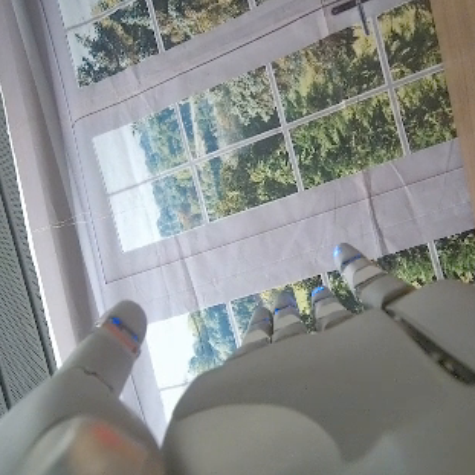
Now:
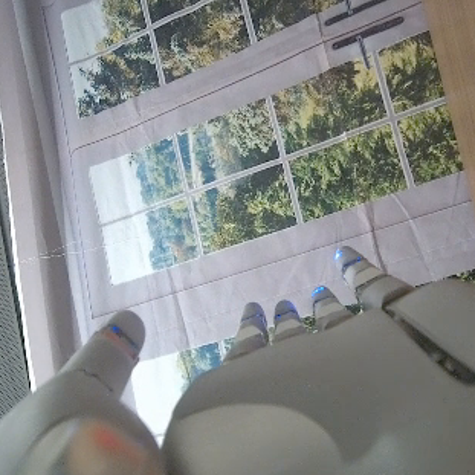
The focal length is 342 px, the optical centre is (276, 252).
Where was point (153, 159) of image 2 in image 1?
[156, 129]
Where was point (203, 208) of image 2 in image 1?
[207, 177]
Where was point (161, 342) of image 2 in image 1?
[172, 304]
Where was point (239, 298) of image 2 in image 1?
[244, 262]
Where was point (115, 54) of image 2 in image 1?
[111, 19]
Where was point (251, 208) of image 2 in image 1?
[253, 176]
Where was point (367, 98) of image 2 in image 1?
[365, 66]
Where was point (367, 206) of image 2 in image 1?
[364, 174]
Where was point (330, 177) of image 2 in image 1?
[329, 145]
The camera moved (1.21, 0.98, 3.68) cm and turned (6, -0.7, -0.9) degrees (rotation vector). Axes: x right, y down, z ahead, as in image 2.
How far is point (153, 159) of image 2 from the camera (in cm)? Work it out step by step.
Match in image 1: (156, 129)
Lens distortion: small, but non-square pixels can throw off triangulation
Estimated depth ≈ 67.2 cm
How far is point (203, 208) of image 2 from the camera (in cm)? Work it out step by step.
Match in image 1: (207, 177)
Lens distortion: small, but non-square pixels can throw off triangulation
Estimated depth ≈ 64.4 cm
